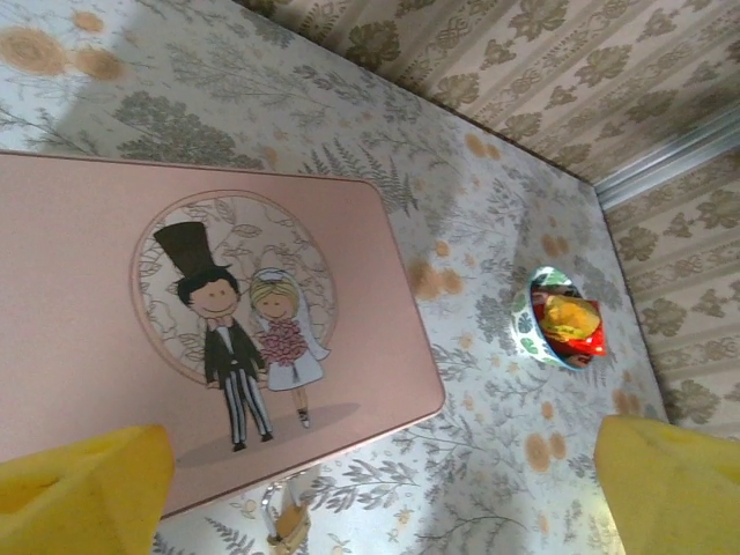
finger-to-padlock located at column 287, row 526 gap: 0.23 metres
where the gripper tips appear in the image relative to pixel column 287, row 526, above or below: above
